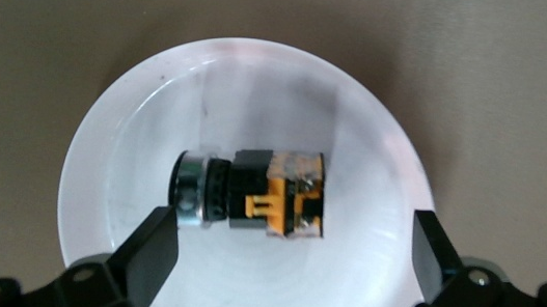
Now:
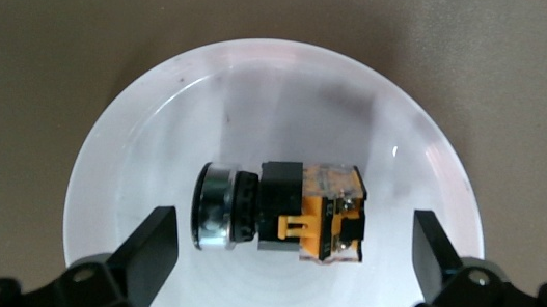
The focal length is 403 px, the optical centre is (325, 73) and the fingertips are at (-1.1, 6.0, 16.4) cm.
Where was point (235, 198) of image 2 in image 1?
[207, 181]
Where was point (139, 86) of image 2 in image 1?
[123, 83]
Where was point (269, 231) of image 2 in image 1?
[237, 210]
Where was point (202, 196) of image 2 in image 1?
[178, 180]
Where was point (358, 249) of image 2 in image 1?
[320, 226]
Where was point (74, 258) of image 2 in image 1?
[72, 255]
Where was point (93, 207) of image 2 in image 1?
[85, 196]
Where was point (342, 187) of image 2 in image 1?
[303, 170]
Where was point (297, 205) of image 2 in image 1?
[263, 187]
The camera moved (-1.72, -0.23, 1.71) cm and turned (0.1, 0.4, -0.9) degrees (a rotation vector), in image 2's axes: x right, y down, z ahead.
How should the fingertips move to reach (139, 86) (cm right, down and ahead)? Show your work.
Match in image 1: (123, 83)
Lens distortion: small
Corrected for the turn = (123, 83) rotated by (-0.1, -0.4, 0.9) degrees = (119, 81)
Disparity in x = 119 - 139 = -20 px
Pixels from centre = 119 - 325 = -206 px
Depth = (focal length * move right - pixels from centre * move ahead) / disparity = (403 * (-1.72) - (-206) * 1.71) / (-20) = (-693.16 - (-352.26)) / (-20) = -340.9 / (-20) = 17.0 cm
Right of the camera = (x - centre x) * depth / focal length = (139 - 325) * 17.0 / 403 = -7.8 cm
Down from the camera = (y - centre y) * depth / focal length = (86 - 73) * 17.0 / 403 = 0.5 cm
Offset = (right, down, depth) - fingertips = (-7.8, 0.5, 17.0) - (-1.1, 6.0, 16.4) = (-6.7, -5.5, 0.6) cm
Between the fingers? no
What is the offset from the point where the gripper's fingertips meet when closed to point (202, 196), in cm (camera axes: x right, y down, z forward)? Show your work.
Match in image 1: (178, 180)
Lens distortion: small
Corrected for the turn = (178, 180) rotated by (-0.1, -0.4, 0.9) degrees = (173, 179)
Disparity in x = 173 - 202 = -29 px
Pixels from centre = 173 - 325 = -152 px
Depth = (focal length * move right - pixels from centre * move ahead) / disparity = (403 * (-1.72) - (-152) * 1.71) / (-29) = (-693.16 - (-259.92)) / (-29) = -433.24 / (-29) = 14.9 cm
Right of the camera = (x - centre x) * depth / focal length = (202 - 325) * 14.9 / 403 = -4.5 cm
Down from the camera = (y - centre y) * depth / focal length = (196 - 73) * 14.9 / 403 = 4.5 cm
Offset = (right, down, depth) - fingertips = (-4.5, 4.5, 14.9) - (-1.1, 6.0, 16.4) = (-3.4, -1.5, -1.5) cm
Between the fingers? maybe
